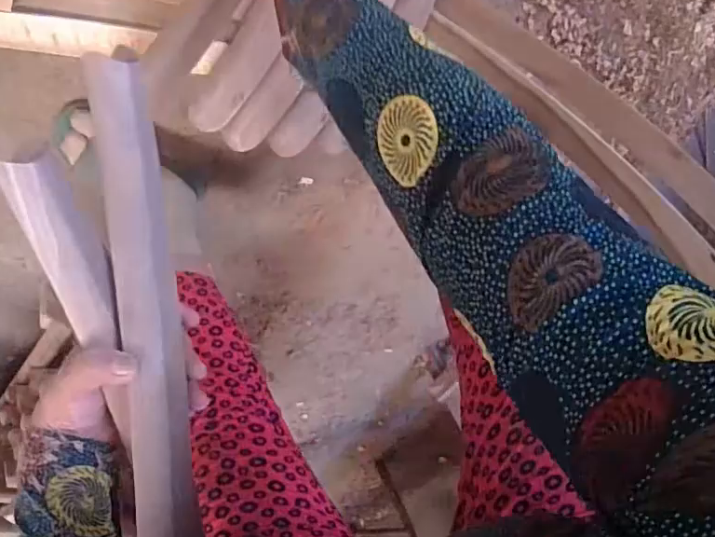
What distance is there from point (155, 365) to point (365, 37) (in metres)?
0.229

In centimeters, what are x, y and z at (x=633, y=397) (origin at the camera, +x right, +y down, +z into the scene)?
(9.8, 4.6, 18.0)

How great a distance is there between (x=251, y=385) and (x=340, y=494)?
1.624m

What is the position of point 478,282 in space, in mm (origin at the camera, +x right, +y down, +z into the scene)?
(54, 7, 251)

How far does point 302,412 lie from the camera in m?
1.443

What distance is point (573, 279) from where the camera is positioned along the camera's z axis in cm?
21.8

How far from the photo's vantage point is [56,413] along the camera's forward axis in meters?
0.322

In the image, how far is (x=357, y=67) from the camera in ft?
1.038

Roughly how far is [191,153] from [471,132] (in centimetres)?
58.8

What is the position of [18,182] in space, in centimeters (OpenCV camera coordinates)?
(-16.8, -4.1, 24.7)

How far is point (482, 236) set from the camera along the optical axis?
25.3cm

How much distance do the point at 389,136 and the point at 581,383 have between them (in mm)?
168

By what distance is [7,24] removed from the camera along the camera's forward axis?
1.464ft

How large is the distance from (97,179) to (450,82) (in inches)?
7.78

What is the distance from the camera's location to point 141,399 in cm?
31.8

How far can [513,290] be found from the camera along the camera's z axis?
0.232m

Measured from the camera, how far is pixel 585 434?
19.3 centimetres

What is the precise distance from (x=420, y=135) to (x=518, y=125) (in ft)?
0.171
